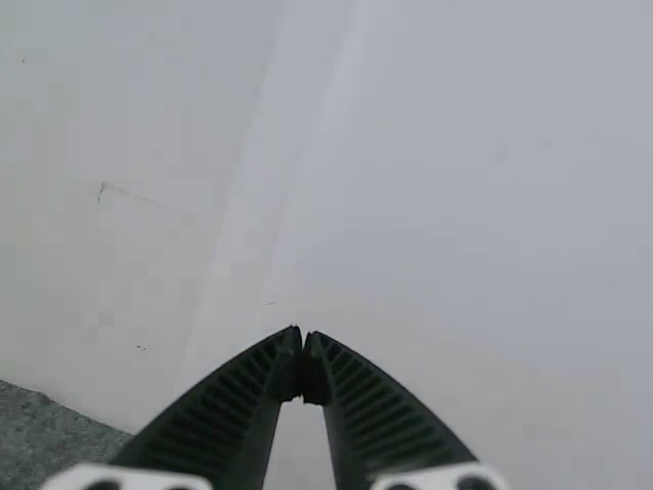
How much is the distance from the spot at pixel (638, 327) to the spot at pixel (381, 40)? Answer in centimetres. About 25.4 cm.
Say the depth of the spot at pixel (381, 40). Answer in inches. About 11.8 in.
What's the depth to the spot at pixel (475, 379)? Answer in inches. About 12.7 in.
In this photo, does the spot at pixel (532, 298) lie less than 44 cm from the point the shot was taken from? Yes.
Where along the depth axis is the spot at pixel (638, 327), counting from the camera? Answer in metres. About 0.306 m.
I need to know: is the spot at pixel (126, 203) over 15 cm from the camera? Yes.
